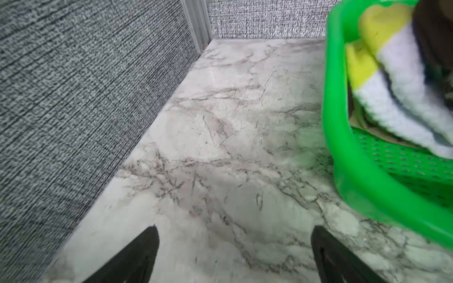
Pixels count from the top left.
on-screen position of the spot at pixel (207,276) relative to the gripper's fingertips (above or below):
below
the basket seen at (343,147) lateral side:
right
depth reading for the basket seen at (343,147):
9.0 centimeters
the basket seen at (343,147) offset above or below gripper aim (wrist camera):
4.6 centimeters up
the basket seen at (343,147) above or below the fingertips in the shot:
above
